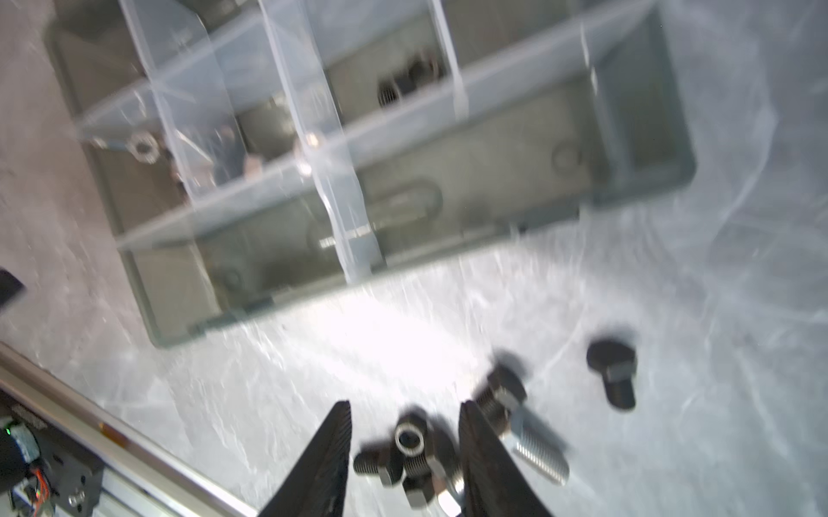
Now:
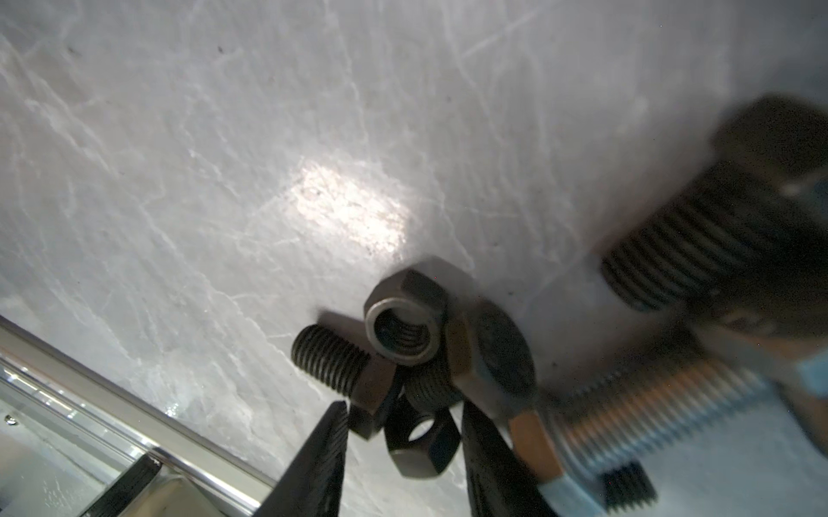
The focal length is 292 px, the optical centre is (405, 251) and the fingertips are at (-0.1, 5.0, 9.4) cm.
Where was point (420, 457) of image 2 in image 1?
[419, 495]
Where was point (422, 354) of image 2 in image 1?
[417, 450]
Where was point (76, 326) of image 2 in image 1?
[219, 449]
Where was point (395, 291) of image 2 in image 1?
[407, 423]
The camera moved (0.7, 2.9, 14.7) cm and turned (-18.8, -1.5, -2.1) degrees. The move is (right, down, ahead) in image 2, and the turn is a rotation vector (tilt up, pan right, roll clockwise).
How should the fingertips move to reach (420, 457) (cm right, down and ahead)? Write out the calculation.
Match in image 1: (419, 495)
Lens distortion: small, but non-square pixels can throw off triangulation
Depth ~ 7.8 cm
Right of the camera ~ 0.4 cm
Down from the camera ~ 5.2 cm
From the fingertips = (right, down, depth) - fingertips = (0.4, 5.2, 7.8) - (-0.1, 5.0, 9.4) = (0.5, 0.2, -1.6) cm
Between the fingers? yes
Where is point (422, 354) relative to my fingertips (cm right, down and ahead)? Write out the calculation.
Match in image 1: (417, 450)
Lens distortion: small, but non-square pixels can throw off triangulation
Depth ~ 7.6 cm
Right of the camera ~ 0.5 cm
Down from the camera ~ 2.5 cm
From the fingertips = (right, down, depth) - fingertips = (0.5, 2.5, 7.6) - (-0.1, 5.0, 9.4) = (0.6, -2.5, -1.8) cm
Between the fingers? no
